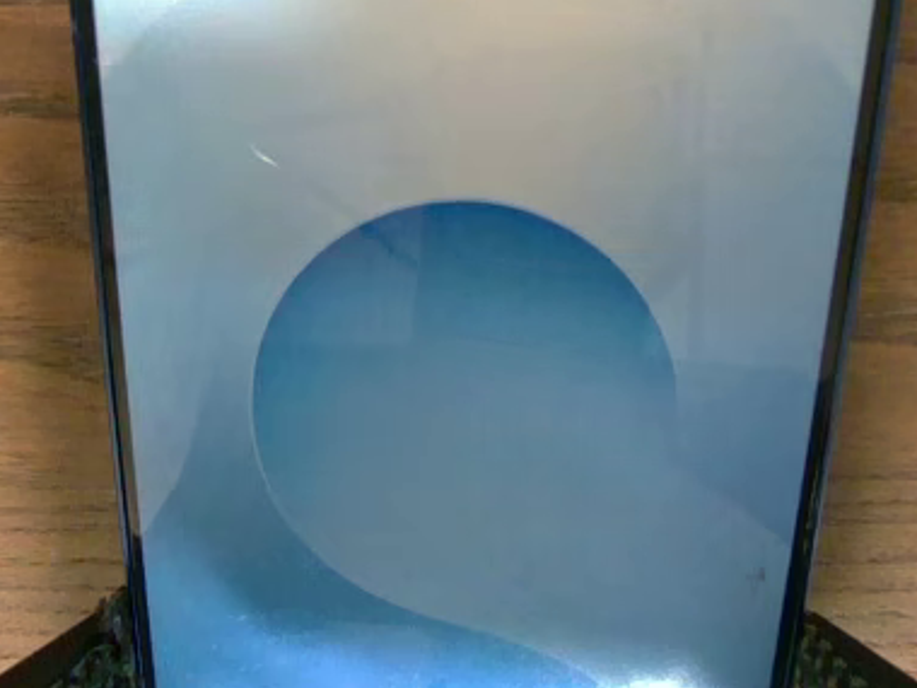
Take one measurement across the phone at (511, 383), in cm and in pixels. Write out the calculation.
Real size ≈ 7.4 cm
Edge pixels: (109, 383), (836, 383)
Size in the image = 836 - 109 = 727 px
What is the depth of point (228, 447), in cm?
8.2
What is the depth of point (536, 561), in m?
0.08
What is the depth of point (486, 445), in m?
0.08
